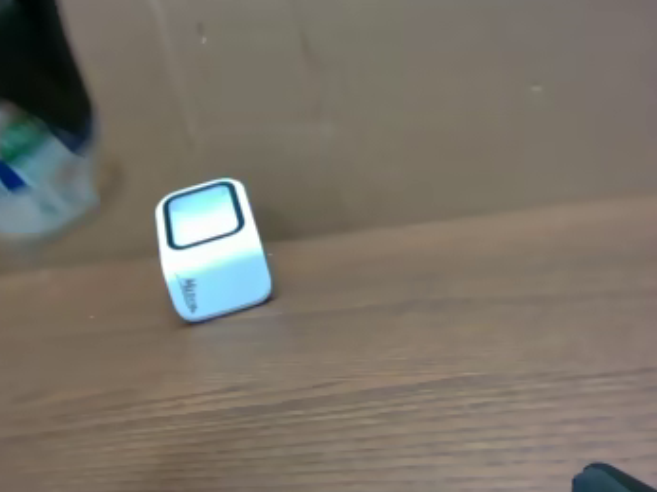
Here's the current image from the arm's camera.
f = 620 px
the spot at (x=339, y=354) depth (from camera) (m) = 0.452
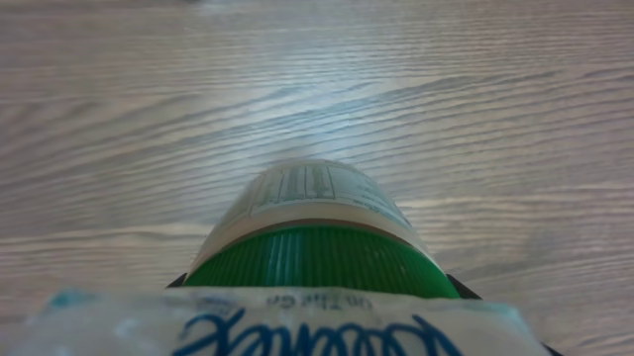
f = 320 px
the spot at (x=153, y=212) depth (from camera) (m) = 0.302
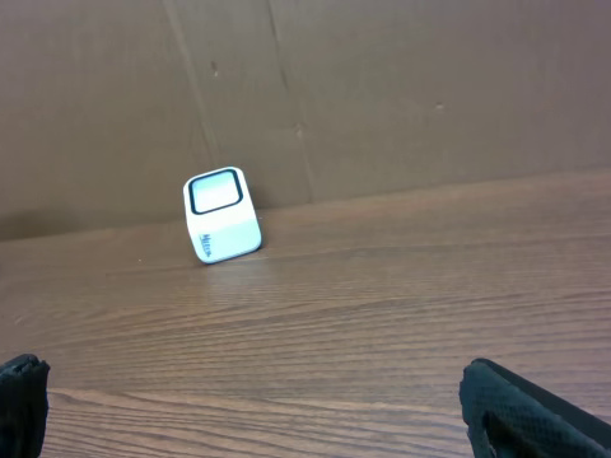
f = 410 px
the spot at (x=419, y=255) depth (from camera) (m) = 0.466
